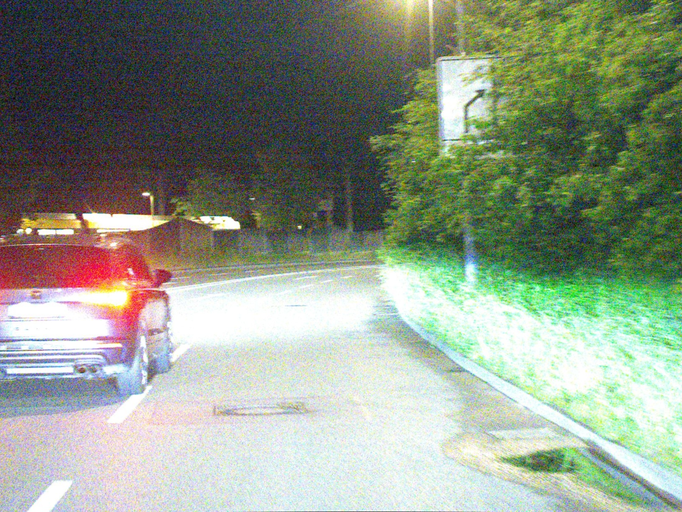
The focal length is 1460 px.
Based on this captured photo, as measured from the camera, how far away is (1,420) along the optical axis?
12.5 metres

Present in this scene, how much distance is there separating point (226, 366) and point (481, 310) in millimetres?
3132

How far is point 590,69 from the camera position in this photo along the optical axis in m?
15.8

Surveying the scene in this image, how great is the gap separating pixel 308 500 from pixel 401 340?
13.4 meters

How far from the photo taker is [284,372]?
16.7 m

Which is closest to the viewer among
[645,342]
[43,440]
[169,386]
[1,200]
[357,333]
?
[43,440]

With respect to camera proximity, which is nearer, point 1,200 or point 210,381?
point 210,381

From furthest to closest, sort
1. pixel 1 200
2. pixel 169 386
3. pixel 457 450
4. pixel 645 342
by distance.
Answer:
pixel 1 200 > pixel 169 386 > pixel 645 342 > pixel 457 450

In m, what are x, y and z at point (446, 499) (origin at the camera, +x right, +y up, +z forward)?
(0.62, -1.41, 8.52)

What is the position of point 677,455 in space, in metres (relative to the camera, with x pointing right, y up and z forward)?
(2.02, -1.19, 8.74)

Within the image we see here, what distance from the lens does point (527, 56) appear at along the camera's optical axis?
21.7m

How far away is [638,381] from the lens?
11.2 meters

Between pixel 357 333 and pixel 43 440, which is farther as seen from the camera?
pixel 357 333

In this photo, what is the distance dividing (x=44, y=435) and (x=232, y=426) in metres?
1.52

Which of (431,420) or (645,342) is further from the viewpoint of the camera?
(645,342)

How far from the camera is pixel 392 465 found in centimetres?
991

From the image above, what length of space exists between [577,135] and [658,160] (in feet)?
10.9

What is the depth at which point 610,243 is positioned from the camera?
16452 millimetres

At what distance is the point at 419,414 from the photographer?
12466 millimetres

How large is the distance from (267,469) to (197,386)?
18.4ft

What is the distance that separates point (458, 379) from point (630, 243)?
258 cm

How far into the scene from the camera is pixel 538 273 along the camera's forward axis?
17.4 metres

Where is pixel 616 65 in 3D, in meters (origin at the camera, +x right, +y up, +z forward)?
(2.69, 1.85, 14.25)
